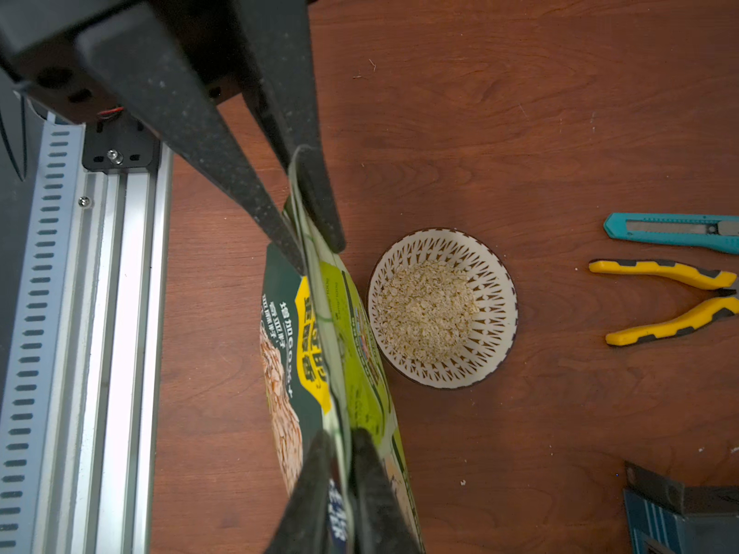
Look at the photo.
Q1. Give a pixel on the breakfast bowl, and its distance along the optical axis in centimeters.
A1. (493, 345), 25 cm

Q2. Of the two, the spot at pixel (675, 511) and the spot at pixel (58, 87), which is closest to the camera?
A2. It's the spot at pixel (58, 87).

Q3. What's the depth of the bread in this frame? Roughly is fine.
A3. I can't tell, because I don't see any bread.

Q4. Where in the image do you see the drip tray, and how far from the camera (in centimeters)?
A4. I'd need a view that shows the drip tray, and this one doesn't.

